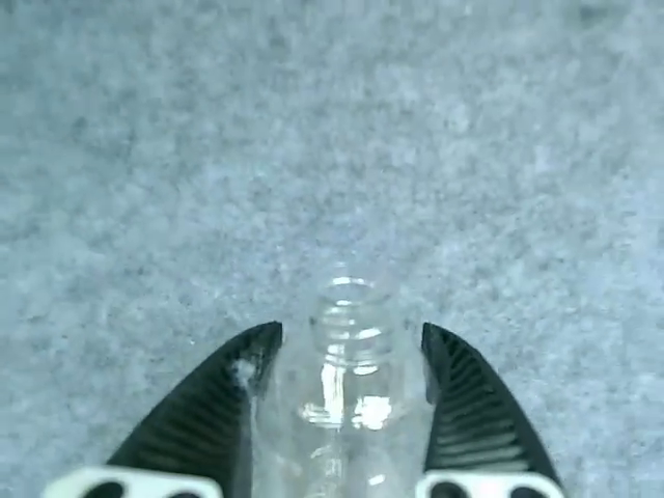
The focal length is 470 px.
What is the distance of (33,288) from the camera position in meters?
0.141

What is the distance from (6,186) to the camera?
131 mm

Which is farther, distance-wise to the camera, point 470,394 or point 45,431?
point 45,431

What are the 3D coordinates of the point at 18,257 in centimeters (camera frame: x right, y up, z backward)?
(-9.6, -0.2, -13.8)

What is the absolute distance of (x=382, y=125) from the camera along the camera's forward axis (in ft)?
0.412

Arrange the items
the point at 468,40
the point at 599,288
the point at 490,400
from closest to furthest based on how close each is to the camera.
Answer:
the point at 490,400, the point at 468,40, the point at 599,288

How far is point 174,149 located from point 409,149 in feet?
0.209

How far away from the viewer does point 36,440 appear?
159 mm

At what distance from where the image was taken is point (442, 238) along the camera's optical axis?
0.136 meters

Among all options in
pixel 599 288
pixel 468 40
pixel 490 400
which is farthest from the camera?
pixel 599 288

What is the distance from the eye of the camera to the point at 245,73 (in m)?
0.121

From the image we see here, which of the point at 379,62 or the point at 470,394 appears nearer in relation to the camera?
the point at 470,394

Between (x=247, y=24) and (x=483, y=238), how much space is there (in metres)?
0.086

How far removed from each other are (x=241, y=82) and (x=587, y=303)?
4.67 inches

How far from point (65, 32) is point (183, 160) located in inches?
1.63

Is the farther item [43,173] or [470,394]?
[43,173]

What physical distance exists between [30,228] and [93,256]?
0.062 ft

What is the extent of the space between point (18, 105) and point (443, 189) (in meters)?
0.117

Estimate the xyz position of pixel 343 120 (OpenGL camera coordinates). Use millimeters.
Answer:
(0, 34, -125)

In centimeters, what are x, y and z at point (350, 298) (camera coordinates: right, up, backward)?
(0.2, -1.4, -13.8)

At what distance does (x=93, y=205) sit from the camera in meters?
0.133

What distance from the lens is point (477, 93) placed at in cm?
12.3

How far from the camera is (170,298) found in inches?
5.58
